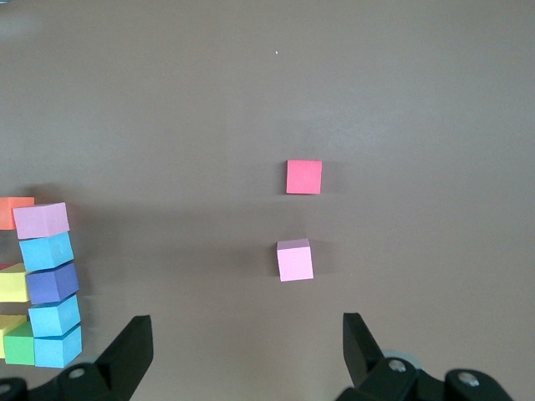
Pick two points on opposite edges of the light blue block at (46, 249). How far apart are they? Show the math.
Physical size: about 6.0 cm
Edges: (44, 238), (50, 268)
Size in the image = sqrt((50 - 44)^2 + (268 - 238)^2) = 31 px
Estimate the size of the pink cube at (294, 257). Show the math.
Physical size: about 7.4 cm
Edges: (292, 240), (297, 279)
Size in the image = sqrt((297 - 292)^2 + (279 - 240)^2) = 39 px
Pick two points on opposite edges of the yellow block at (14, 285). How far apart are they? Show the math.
Physical size: about 7.3 cm
Edges: (14, 265), (14, 302)
Size in the image = 302 - 265 = 37 px
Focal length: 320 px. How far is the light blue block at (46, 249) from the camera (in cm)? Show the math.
Distance from the camera = focal length * physical size / size in the image = 320 * 6.0 / 31 = 61.9 cm
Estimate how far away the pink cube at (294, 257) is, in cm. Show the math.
Distance from the camera = focal length * physical size / size in the image = 320 * 7.4 / 39 = 60.7 cm
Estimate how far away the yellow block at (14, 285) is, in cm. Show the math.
Distance from the camera = focal length * physical size / size in the image = 320 * 7.3 / 37 = 63.1 cm
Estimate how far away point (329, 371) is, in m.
0.68
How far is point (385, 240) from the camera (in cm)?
63.2
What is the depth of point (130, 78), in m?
0.63
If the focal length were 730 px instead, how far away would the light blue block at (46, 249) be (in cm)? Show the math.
Distance from the camera = focal length * physical size / size in the image = 730 * 6.0 / 31 = 141.3 cm
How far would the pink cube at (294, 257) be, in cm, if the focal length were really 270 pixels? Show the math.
Distance from the camera = focal length * physical size / size in the image = 270 * 7.4 / 39 = 51.2 cm
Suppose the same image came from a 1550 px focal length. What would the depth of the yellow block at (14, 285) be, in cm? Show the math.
Distance from the camera = focal length * physical size / size in the image = 1550 * 7.3 / 37 = 305.8 cm
